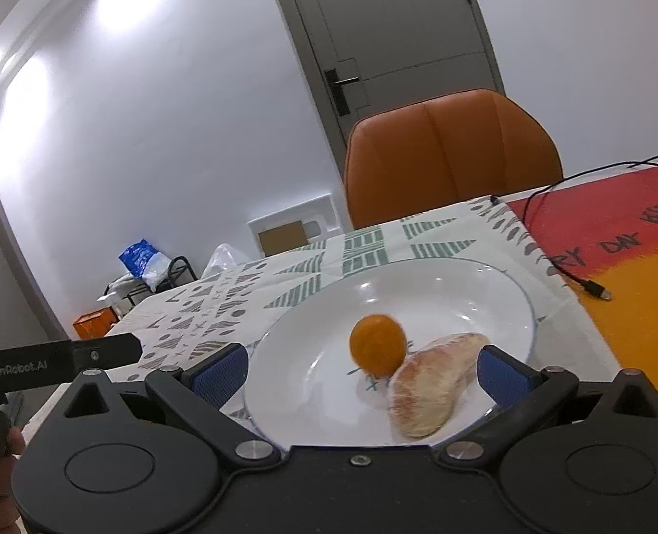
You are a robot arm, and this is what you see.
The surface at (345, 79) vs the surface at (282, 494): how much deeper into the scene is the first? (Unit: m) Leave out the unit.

1.47

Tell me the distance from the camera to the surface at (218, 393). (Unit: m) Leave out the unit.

0.11

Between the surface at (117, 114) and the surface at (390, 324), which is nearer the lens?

surface at (390, 324)

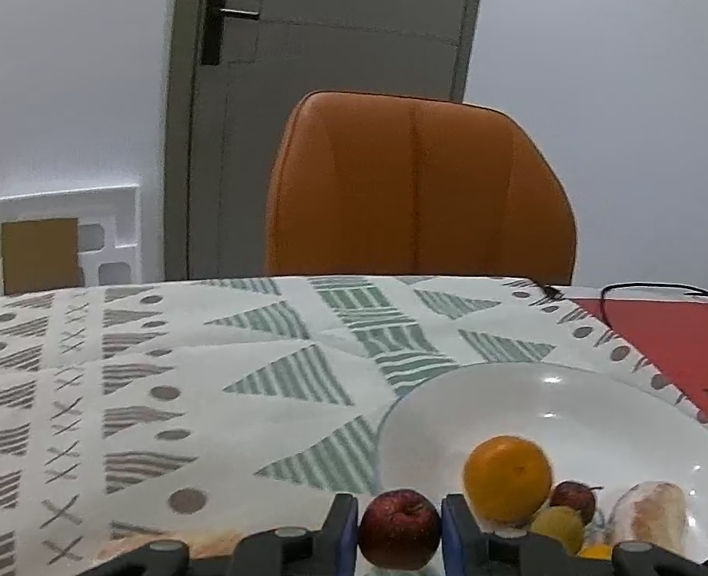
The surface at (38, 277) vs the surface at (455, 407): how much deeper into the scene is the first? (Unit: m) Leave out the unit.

1.20

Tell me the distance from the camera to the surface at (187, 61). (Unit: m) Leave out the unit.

1.48

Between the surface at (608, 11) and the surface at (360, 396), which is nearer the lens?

surface at (360, 396)

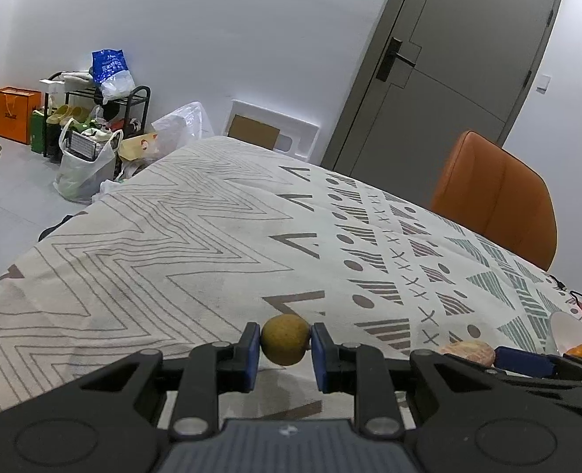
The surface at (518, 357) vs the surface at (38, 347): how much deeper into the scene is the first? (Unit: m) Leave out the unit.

0.07

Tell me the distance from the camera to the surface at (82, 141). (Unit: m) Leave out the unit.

1.27

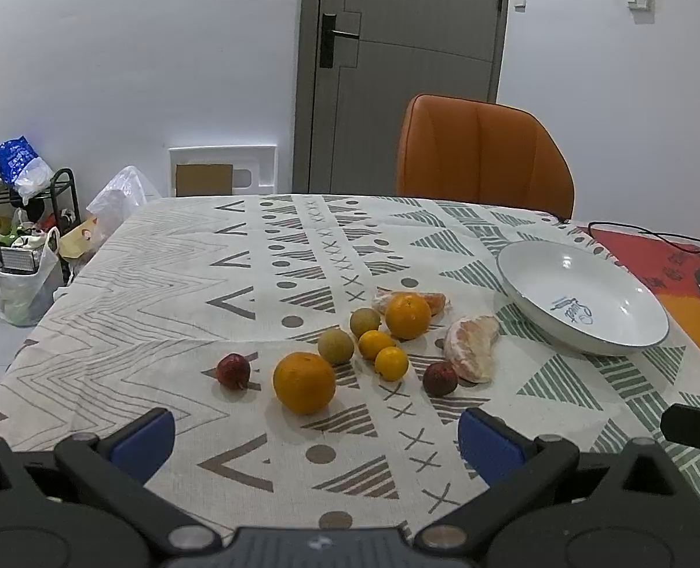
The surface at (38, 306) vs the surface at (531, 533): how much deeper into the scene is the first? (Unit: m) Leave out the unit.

1.36

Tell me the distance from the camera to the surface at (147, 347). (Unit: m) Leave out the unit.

0.31

